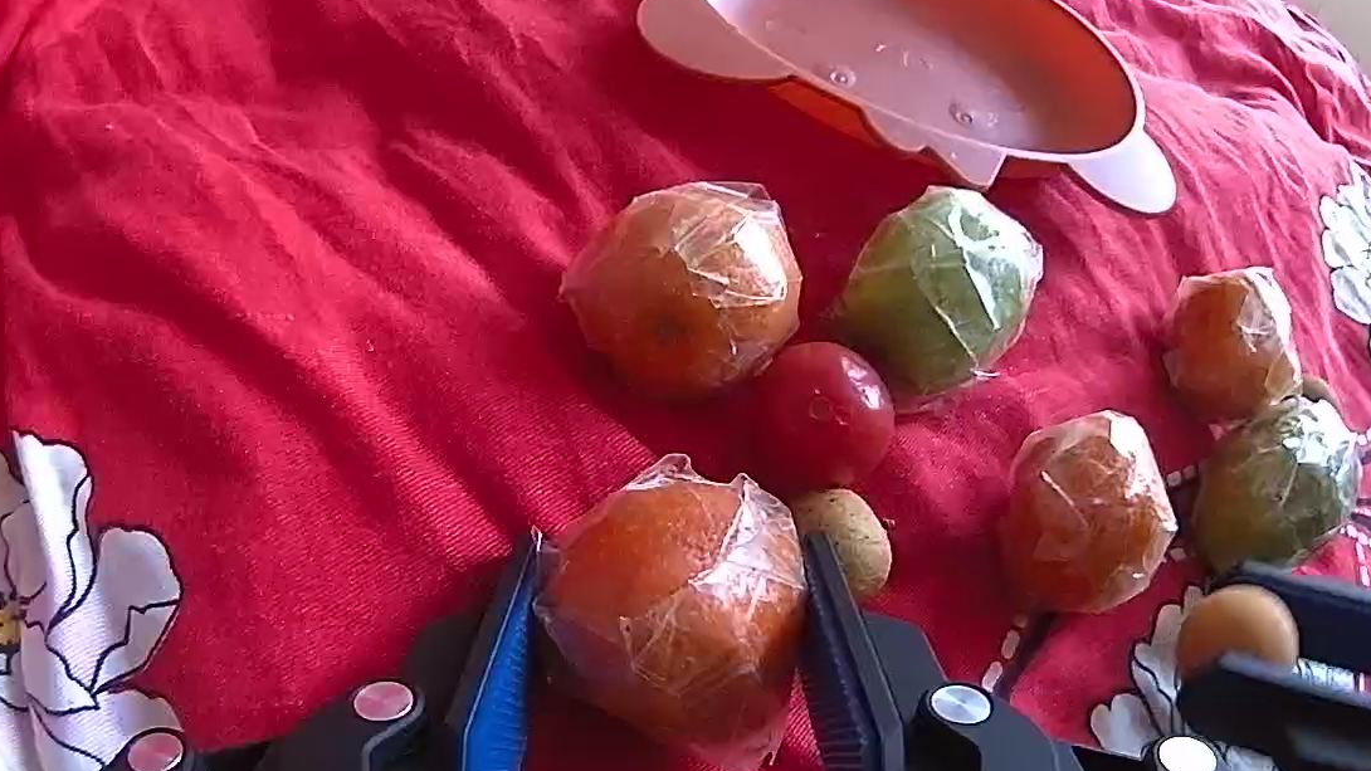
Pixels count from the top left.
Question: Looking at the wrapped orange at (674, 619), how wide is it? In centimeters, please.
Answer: 3.6 centimeters.

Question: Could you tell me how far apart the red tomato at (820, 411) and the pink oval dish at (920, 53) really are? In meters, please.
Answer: 0.165 meters.

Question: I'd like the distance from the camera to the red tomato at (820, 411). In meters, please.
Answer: 0.136 meters.

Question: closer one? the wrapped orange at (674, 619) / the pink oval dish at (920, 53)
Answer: The wrapped orange.

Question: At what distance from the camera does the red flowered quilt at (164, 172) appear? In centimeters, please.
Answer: 14.5 centimeters.

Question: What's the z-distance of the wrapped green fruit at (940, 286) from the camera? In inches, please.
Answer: 5.6 inches.

